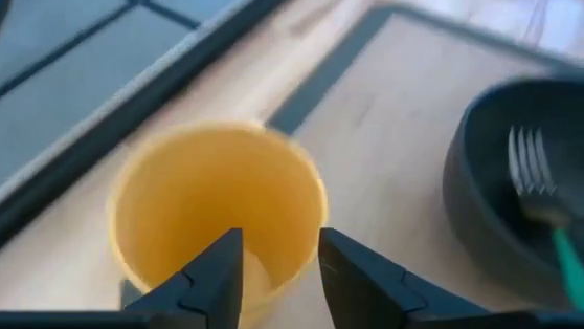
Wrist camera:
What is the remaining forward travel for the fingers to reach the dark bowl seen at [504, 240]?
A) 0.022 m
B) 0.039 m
B
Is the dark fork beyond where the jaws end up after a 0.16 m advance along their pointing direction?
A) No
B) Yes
A
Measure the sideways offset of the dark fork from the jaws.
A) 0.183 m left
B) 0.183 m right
B
